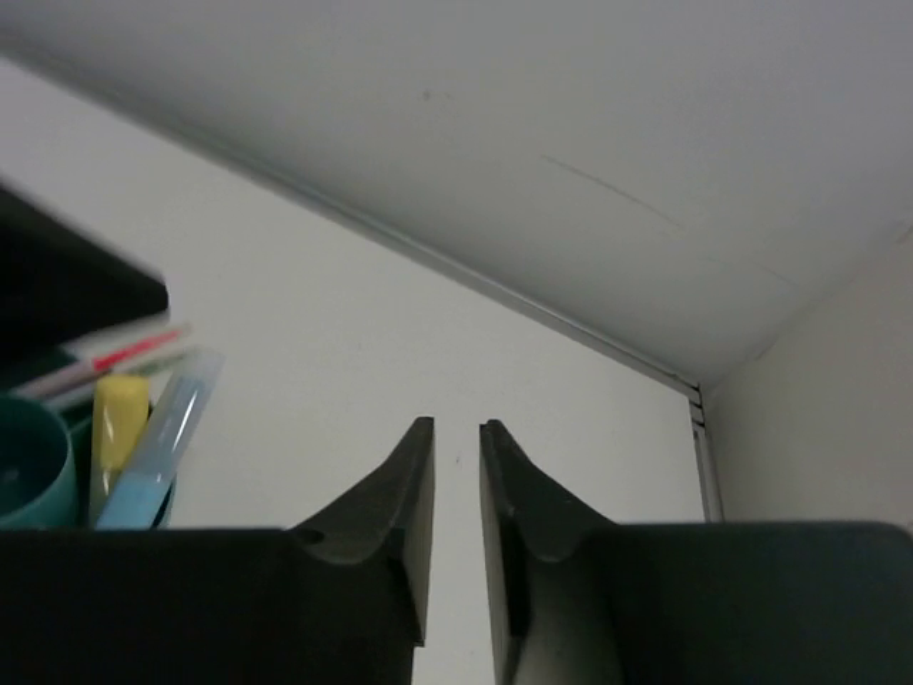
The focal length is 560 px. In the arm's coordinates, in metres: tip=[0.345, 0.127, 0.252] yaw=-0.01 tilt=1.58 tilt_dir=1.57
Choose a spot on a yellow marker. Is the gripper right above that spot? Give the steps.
Yellow marker: pixel (119, 411)
Going straight down, the gripper lands at: (276, 662)
Offset right in the picture ≈ -0.113 m
Offset up in the picture ≈ 0.080 m
Picture right, in the arm's axes = (cos(yaw), sin(yaw)) = (cos(-0.01), sin(-0.01)) = (1.000, -0.010)
Picture up, in the arm's axes = (-sin(yaw), cos(yaw)) = (0.010, 1.000)
Move = offset right × picture right + offset up × picture up = -0.113 × (1.000, -0.010) + 0.080 × (0.010, 1.000) = (-0.112, 0.081) m
New position = tip + move = (0.345, 0.127) + (-0.112, 0.081) = (0.233, 0.208) m
Length of the move = √((-0.112)² + 0.081²) = 0.138 m
Lined up (within 0.02 m)? 0.138 ≥ 0.02, so no
